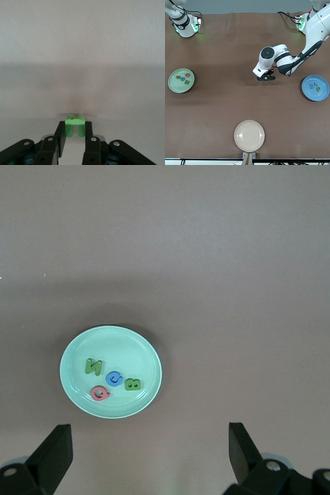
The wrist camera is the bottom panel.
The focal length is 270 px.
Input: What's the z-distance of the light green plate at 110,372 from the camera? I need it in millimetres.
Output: Close to 544 mm.
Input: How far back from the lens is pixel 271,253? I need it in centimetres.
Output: Maybe 49.9 cm.
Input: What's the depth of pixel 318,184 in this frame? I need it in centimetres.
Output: Close to 47.0 cm.
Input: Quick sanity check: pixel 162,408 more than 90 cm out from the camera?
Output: Nope
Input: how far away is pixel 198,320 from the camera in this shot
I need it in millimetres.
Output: It's 528 mm away.
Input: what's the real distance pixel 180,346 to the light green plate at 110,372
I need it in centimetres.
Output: Roughly 15.2 cm.
